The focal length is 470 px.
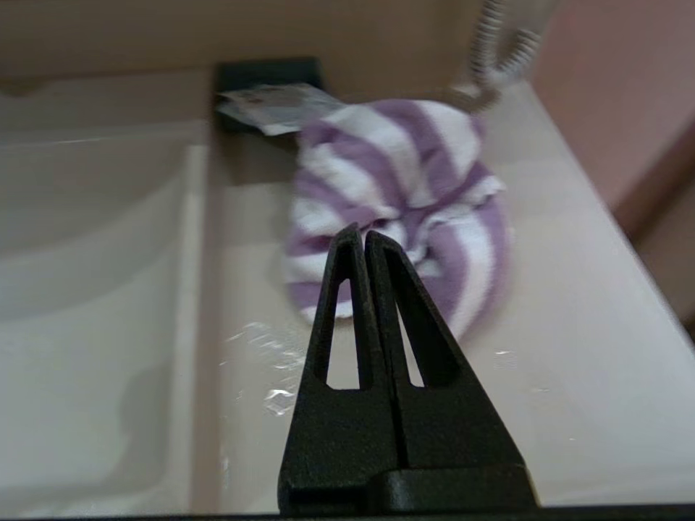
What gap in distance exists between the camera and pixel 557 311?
36.6 cm

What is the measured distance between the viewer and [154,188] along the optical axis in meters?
0.431

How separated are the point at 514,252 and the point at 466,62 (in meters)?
0.212

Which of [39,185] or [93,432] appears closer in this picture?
[93,432]

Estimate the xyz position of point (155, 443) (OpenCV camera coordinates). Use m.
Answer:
(-0.138, 0.132, 0.329)

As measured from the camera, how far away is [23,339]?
40.5cm

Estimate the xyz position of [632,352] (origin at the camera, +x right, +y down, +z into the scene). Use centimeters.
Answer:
(20.8, 6.7, 34.5)

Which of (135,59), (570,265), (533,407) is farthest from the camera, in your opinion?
(135,59)

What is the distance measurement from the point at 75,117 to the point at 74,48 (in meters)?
0.076

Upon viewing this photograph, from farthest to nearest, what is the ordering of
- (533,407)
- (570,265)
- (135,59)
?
(135,59), (570,265), (533,407)

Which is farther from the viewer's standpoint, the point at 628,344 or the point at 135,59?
the point at 135,59

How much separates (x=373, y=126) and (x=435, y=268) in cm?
11.7

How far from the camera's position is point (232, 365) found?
342 mm

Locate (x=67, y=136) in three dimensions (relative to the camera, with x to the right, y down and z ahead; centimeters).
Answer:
(-24.8, -11.0, 40.4)

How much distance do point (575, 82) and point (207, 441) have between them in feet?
1.776

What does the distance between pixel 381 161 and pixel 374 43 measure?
175mm

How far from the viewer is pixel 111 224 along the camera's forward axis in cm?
44.5

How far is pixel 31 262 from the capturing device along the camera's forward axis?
449 millimetres

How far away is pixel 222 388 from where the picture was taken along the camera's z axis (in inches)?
13.05

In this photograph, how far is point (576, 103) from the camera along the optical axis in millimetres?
574

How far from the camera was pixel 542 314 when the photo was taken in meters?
0.364

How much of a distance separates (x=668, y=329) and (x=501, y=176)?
18.8 cm
